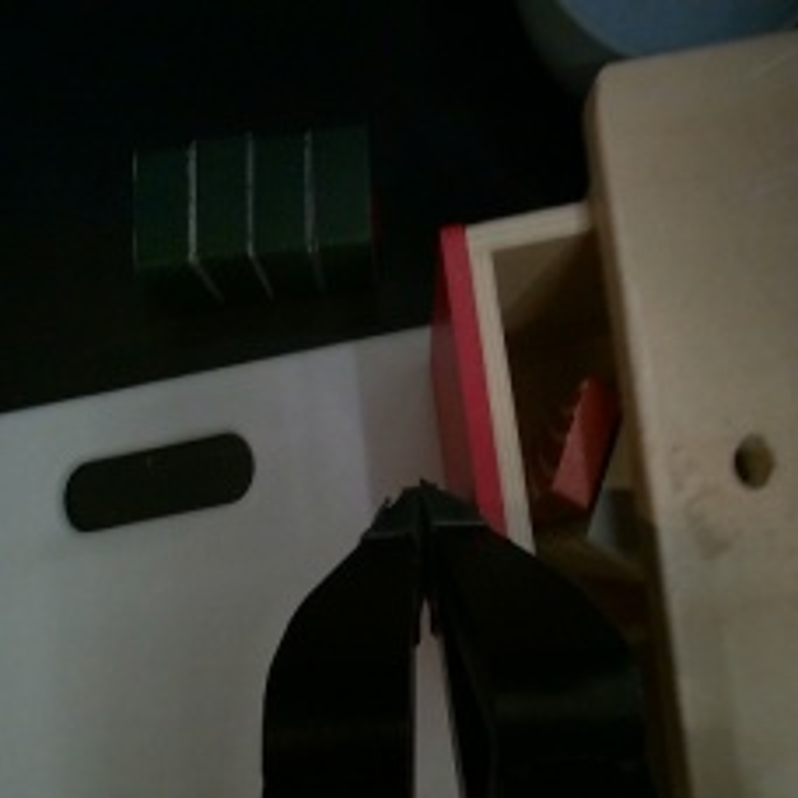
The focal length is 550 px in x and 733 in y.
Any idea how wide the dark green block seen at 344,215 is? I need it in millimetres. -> about 20 mm
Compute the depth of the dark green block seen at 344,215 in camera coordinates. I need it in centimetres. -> about 20.6 cm
